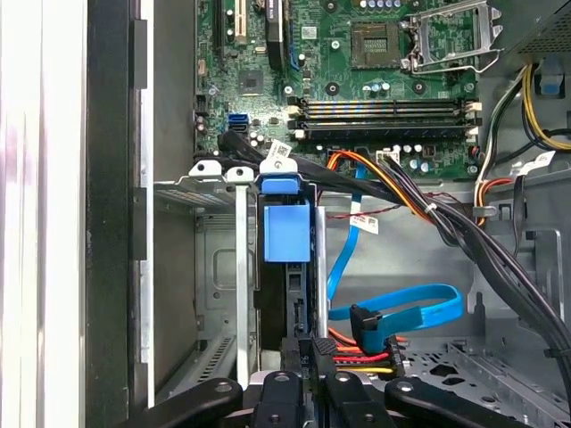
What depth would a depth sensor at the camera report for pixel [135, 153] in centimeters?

Relative to the camera, pixel [135, 153] sits at a depth of 15.3 centimeters.

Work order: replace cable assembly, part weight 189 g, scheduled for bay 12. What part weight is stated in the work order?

189 g

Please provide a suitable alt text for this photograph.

A black gripper reaches into an open computer case containing a green circuit board and bundled cables.

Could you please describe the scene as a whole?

The photograph looks into an open metal computer case, with a green motherboard at the top and several cables running through the interior. A black gripper enters from the bottom edge, near a bright blue plastic part in the middle. A bright white strip runs down the left side of the picture.

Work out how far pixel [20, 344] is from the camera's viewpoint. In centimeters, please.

From where the picture was taken, pixel [20, 344] is about 32.3 centimeters away.

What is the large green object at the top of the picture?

It is a computer motherboard.

